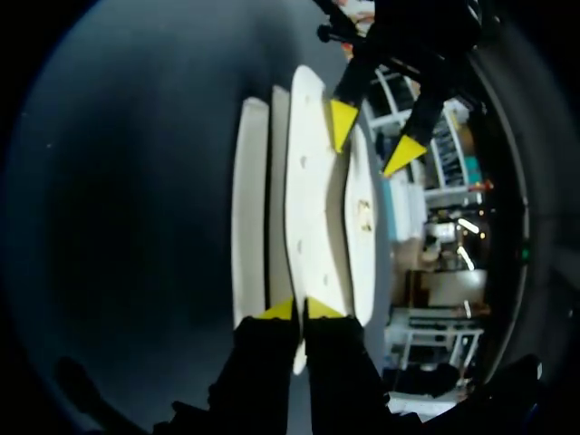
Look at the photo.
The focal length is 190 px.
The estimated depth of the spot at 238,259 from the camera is one hundred twenty-two millimetres.
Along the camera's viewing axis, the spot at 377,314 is three hundred forty-eight millimetres out.
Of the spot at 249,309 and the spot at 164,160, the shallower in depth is the spot at 164,160.
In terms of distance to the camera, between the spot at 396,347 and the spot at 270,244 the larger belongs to the spot at 396,347.
